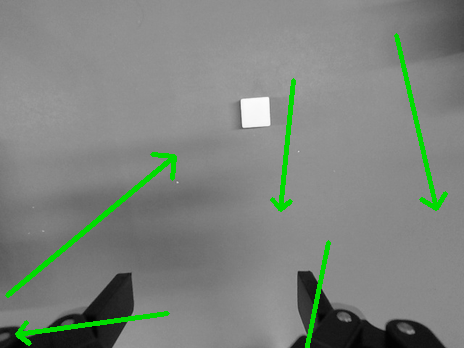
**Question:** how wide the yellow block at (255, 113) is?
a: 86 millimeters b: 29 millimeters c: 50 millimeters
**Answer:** c

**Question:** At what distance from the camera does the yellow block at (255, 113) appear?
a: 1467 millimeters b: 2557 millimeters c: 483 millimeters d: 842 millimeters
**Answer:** c

